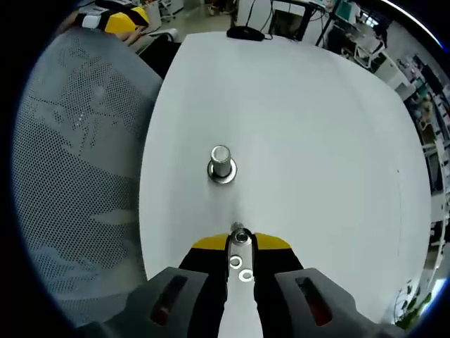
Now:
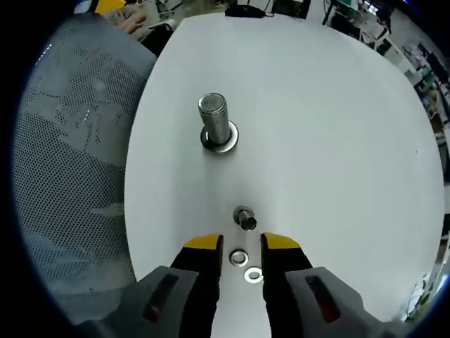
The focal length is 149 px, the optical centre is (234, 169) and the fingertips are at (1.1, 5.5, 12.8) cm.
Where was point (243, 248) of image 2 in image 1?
[237, 253]
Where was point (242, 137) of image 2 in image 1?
[240, 169]
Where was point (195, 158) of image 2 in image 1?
[201, 185]
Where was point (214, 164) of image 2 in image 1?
[216, 192]
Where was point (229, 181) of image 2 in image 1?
[228, 206]
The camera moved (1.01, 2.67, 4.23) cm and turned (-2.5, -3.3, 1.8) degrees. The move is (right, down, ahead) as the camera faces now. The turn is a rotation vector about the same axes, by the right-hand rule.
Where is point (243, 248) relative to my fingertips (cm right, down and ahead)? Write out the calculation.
Match in image 1: (237, 253)
Lens distortion: too large to triangulate
Depth ≈ 13.6 cm
Right of the camera ≈ 0.9 cm
Down from the camera ≈ 8.1 cm
Offset = (right, down, depth) - fingertips = (0.9, 8.1, 13.6) - (1.1, 5.5, 12.8) = (-0.2, 2.6, 0.8) cm
Between the fingers? no
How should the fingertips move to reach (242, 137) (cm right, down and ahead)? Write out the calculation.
Match in image 1: (240, 169)
Lens distortion: small
Without the rotation = (240, 169) rotated by (2.5, 3.3, -1.8) degrees = (249, 162)
Parallax in y = 162 - 137 = 25 px
Pixels from centre = 162 - 169 = -7 px
Depth = (focal length × move down - pixels from centre × move ahead) / parallax = (149 × 2.67 - (-7) × 4.23) / 25 = (397.83 - (-29.61)) / 25 = 427.44 / 25 = 17.1 cm
Right of the camera = (x - centre x) × depth / focal length = (242 - 234) × 17.1 / 149 = 0.9 cm
Down from the camera = (y - centre y) × depth / focal length = (137 - 169) × 17.1 / 149 = -3.7 cm
Offset = (right, down, depth) - fingertips = (0.9, -3.7, 17.1) - (1.1, 5.5, 12.8) = (-0.2, -9.2, 4.3) cm
Between the fingers? no
